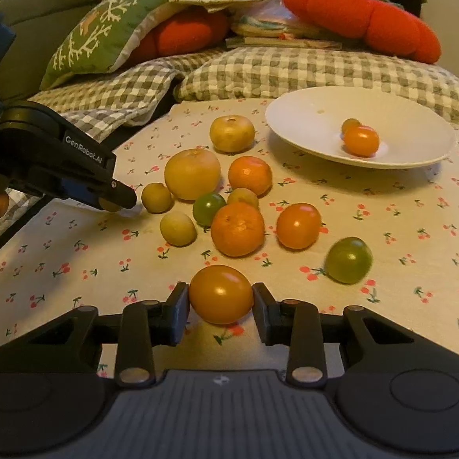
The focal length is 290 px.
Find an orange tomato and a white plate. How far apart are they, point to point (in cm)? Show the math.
Orange tomato: pixel (221, 293), depth: about 13.3 cm
White plate: pixel (308, 120), depth: about 32.3 cm
Offset across the image: about 18.6 cm
Depth offset = 32.3 - 13.3 = 19.0 cm
Total distance = sqrt(offset across the image^2 + depth offset^2) = sqrt(18.6^2 + 19.0^2) = 26.6 cm
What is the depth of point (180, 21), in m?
0.56
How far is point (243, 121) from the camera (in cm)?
31.6
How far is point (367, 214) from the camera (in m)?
0.22
